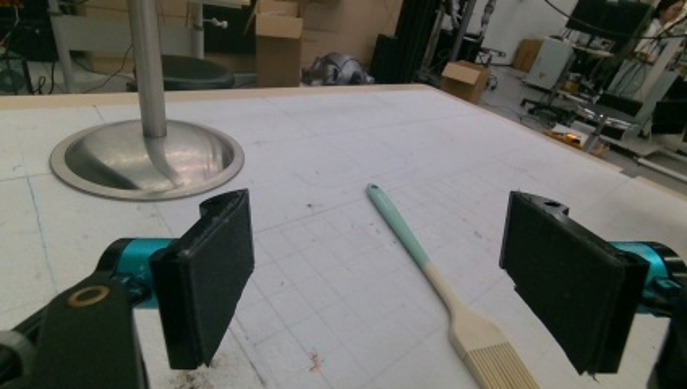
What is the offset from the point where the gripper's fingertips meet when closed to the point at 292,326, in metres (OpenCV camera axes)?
(-0.038, 0.065, 0.079)

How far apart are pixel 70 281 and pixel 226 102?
30.8cm

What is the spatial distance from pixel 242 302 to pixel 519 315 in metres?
0.179

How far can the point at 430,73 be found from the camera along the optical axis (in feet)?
11.423

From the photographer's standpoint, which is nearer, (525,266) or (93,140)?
(525,266)

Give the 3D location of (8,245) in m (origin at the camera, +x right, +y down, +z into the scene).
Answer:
(-0.193, 0.029, 0.201)

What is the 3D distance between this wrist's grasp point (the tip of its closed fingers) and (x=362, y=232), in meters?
0.164

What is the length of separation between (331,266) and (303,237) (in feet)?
0.111

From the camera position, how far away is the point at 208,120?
0.396 metres

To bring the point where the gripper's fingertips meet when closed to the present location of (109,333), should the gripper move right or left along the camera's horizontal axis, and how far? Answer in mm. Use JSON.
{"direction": "left", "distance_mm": 44}

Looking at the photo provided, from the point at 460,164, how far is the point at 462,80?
265.9 centimetres

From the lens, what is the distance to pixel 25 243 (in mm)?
204

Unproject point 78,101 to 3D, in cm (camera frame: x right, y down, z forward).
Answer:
(-28.4, -10.0, 37.4)

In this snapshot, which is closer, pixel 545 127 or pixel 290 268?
pixel 290 268

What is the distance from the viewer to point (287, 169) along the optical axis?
0.337 metres

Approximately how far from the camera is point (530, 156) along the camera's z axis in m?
0.508

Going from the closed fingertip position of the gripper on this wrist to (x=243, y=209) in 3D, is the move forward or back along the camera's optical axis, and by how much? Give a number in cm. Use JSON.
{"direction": "back", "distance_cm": 2.1}

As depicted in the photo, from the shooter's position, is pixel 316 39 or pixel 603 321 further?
pixel 316 39

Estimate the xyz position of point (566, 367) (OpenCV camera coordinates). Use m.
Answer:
(0.131, 0.101, 0.205)

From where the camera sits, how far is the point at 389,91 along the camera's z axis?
2.147ft

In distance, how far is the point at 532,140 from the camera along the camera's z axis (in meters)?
0.579

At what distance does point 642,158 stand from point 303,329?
3546 mm

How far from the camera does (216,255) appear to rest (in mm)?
75

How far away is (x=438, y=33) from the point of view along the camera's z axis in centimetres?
341.9

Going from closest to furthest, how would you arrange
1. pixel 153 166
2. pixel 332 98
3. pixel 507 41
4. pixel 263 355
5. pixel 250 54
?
pixel 263 355, pixel 153 166, pixel 332 98, pixel 250 54, pixel 507 41

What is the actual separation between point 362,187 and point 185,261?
275 mm

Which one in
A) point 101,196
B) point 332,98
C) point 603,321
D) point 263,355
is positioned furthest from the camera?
point 332,98
